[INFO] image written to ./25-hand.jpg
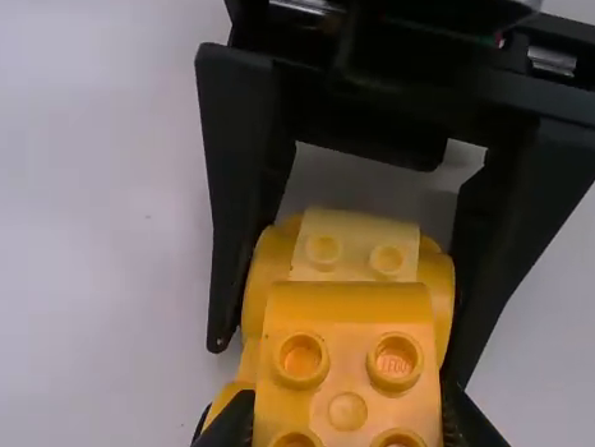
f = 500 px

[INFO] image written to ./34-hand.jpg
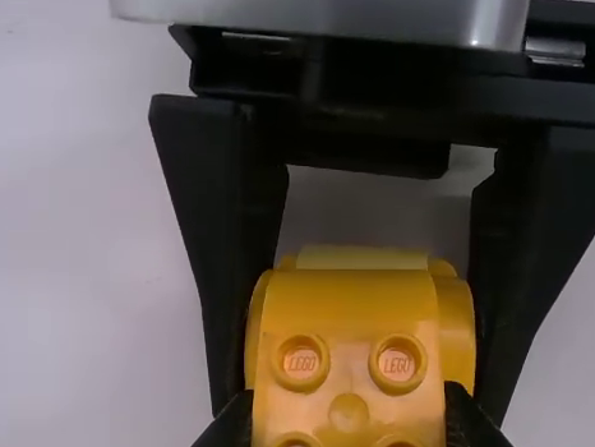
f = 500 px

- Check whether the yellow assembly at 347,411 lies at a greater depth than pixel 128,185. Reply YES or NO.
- NO
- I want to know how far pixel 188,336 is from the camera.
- ~6 inches
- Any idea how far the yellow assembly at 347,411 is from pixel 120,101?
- ~7 inches
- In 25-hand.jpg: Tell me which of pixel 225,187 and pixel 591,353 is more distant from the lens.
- Pixel 591,353
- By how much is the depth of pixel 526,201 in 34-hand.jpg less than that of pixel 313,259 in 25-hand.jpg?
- 1 inch
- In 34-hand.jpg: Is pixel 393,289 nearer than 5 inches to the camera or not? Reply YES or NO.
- YES
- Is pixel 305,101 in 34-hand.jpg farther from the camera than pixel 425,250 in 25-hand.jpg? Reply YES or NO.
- NO
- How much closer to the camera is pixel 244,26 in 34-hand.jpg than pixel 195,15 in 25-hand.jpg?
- 7 inches
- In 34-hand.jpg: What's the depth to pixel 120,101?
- ~8 inches
